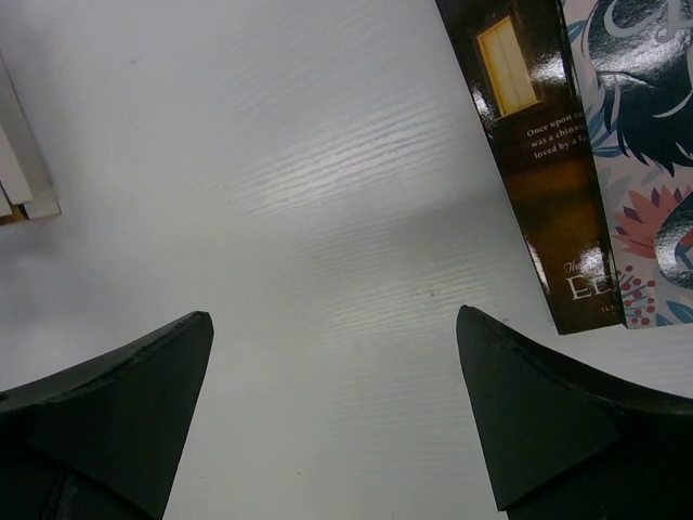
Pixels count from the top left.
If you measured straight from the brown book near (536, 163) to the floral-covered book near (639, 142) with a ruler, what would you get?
Just about 1.6 inches.
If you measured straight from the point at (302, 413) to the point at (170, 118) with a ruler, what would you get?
Just about 8.5 inches.
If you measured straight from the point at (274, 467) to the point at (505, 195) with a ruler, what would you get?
Just about 10.5 inches.
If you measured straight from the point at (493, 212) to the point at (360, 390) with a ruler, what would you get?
Just about 5.5 inches.
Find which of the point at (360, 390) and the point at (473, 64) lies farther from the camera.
It's the point at (360, 390).
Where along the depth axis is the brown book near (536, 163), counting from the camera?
I'd say 7.2 inches.
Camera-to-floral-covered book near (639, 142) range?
About 5.8 inches.
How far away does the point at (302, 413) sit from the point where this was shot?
The point at (302, 413) sits about 11.9 inches away.
